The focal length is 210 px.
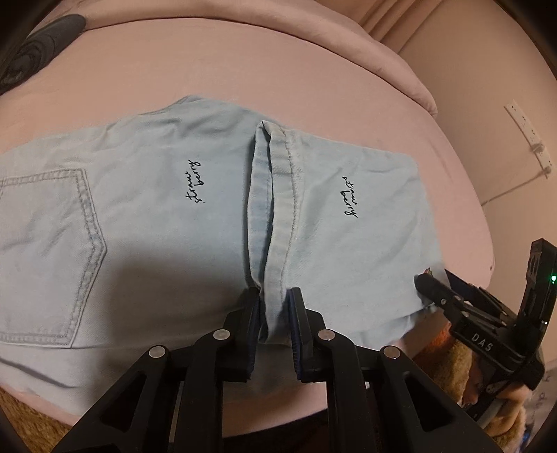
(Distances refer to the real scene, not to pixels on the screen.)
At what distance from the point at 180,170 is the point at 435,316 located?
0.280 meters

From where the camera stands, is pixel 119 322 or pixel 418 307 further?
pixel 418 307

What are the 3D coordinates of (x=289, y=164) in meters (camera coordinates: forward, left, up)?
(0.141, -0.010, 0.053)

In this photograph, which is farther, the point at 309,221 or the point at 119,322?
the point at 309,221

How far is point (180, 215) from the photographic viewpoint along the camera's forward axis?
11.2 centimetres

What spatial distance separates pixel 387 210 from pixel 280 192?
0.366 feet

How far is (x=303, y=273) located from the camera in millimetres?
129

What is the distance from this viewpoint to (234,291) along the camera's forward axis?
0.375ft

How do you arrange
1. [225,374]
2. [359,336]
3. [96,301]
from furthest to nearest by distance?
[359,336] → [96,301] → [225,374]

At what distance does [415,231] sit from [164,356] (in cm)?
23.7

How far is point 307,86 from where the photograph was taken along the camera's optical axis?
243mm

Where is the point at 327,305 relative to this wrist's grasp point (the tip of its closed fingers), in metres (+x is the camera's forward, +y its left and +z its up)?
(0.002, -0.033, -0.005)

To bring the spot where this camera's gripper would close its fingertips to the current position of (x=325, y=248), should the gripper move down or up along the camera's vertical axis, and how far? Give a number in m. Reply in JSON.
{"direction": "up", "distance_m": 0.031}

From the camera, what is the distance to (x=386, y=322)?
0.488 feet

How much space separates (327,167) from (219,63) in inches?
7.83

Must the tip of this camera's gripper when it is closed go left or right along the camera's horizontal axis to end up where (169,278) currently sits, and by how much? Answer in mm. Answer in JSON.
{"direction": "left", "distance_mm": 55}

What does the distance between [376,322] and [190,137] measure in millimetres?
188

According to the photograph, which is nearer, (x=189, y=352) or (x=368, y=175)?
(x=189, y=352)

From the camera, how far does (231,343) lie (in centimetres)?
7.1

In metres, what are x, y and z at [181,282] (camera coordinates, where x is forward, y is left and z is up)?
(0.105, 0.049, -0.021)

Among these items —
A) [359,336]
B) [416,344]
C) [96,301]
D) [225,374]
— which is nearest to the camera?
[225,374]

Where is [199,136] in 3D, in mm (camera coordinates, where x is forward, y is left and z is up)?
(131, 52, 73)

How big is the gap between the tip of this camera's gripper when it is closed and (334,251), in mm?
51

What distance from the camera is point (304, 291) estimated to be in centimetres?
12.8

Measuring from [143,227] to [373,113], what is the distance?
1.217 feet

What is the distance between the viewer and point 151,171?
11.0 centimetres

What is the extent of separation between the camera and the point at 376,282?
154mm
